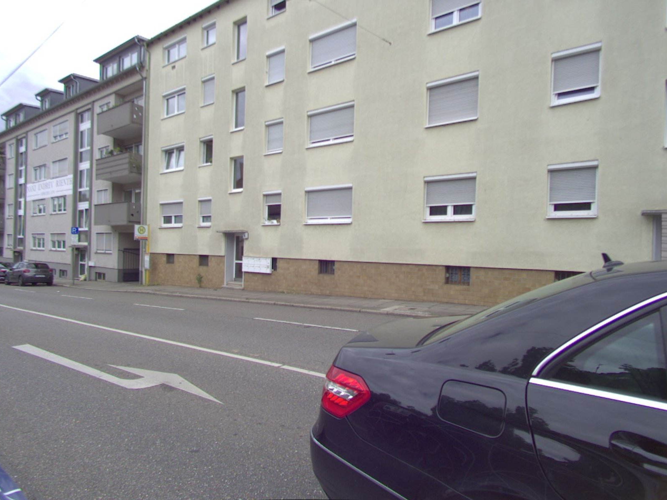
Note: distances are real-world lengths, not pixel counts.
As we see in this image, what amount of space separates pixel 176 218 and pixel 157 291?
4.28 m

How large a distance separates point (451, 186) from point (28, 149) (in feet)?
123

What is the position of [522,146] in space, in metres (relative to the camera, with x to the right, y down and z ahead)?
(5.15, -2.77, 11.73)

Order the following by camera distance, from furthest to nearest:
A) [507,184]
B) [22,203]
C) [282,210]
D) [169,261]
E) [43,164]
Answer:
[22,203] > [43,164] > [169,261] > [282,210] > [507,184]

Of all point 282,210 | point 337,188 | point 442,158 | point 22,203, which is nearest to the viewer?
point 442,158

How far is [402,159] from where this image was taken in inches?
542

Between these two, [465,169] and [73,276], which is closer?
[465,169]

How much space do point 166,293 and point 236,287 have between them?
3.01 meters

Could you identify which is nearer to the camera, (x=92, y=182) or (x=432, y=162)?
(x=432, y=162)

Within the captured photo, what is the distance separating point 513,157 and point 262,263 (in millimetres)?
10143

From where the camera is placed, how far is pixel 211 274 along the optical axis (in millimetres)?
19591

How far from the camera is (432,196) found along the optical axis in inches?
524

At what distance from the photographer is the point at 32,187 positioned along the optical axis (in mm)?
33721

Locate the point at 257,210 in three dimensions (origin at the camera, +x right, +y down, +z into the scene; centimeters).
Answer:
(-326, -164, 1772)

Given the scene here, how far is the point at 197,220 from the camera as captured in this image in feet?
66.4

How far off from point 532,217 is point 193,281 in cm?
1535

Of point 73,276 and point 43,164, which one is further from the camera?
point 43,164

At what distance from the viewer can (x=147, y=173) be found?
22.9 meters

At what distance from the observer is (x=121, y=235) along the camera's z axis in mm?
25182

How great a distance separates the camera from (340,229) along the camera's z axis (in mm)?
15177

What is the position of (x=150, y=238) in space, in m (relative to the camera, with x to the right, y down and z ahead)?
(-10.25, -0.59, 22.69)

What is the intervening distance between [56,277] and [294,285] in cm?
2406

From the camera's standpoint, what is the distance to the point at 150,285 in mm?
22703
